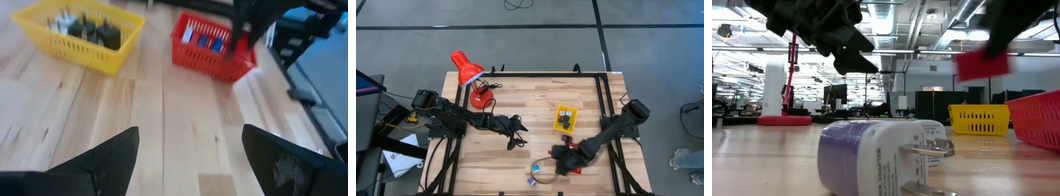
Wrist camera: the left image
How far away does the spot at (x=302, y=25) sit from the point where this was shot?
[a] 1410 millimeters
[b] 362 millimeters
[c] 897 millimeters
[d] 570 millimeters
d
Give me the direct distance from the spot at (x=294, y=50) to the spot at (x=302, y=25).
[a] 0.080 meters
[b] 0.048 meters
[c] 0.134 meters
a
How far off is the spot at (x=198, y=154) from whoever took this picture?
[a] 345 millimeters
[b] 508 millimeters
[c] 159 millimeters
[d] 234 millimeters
d
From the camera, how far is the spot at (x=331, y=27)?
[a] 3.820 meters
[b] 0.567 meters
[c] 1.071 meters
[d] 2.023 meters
b
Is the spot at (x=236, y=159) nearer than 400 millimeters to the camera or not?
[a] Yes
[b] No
a
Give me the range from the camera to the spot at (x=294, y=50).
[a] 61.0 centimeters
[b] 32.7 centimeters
a
